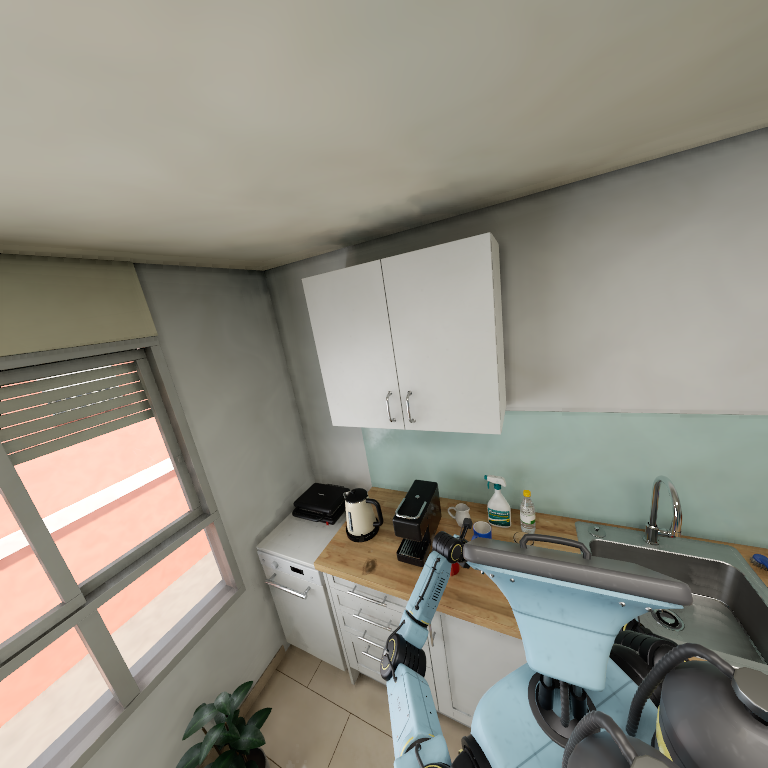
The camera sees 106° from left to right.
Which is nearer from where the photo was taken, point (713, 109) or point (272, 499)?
point (713, 109)

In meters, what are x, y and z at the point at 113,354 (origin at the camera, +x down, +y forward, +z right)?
(-0.119, 1.155, -1.090)

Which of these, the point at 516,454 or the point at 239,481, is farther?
the point at 239,481

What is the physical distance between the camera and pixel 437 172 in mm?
795

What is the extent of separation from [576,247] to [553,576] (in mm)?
1173

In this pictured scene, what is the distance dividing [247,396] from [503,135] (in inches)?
62.60

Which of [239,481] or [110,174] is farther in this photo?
[239,481]

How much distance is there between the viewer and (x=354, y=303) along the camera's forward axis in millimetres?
1206

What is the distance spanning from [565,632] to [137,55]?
37.88 inches

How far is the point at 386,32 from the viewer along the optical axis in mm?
369

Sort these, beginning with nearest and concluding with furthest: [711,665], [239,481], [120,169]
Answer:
1. [711,665]
2. [120,169]
3. [239,481]

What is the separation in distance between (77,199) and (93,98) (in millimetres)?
380

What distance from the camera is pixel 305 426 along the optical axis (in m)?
2.024

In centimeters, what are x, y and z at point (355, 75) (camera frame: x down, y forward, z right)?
(-46.0, 42.8, -4.3)

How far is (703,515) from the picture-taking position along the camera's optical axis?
1174mm

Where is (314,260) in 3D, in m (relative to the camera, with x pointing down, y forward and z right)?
(-0.691, 1.605, -0.389)

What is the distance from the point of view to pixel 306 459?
2.076 metres

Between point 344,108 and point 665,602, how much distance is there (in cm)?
86.6

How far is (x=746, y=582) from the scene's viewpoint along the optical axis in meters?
1.027

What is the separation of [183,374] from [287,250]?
767mm

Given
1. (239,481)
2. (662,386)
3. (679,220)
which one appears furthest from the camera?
(239,481)

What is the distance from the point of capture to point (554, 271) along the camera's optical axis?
3.785 feet

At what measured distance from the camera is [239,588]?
1568mm
